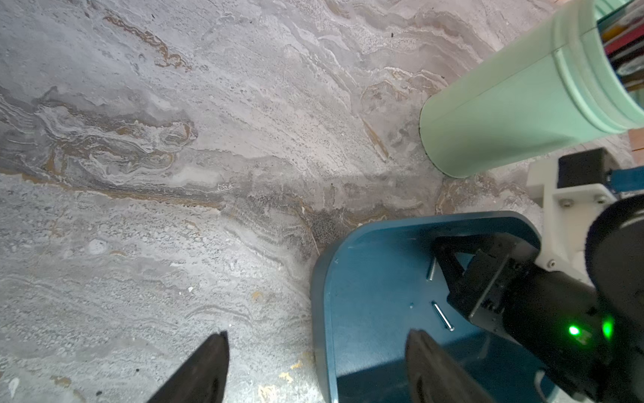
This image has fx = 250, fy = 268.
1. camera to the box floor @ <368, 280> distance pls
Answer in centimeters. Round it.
About 24cm.
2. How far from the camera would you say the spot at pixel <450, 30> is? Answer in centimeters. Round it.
The spot at pixel <450, 30> sits about 34cm away.
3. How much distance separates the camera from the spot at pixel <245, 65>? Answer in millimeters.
231mm.
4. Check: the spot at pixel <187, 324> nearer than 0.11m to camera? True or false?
False
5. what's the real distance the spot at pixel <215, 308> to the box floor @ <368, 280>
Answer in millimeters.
approx 137mm
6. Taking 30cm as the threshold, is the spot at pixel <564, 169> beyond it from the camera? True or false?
False
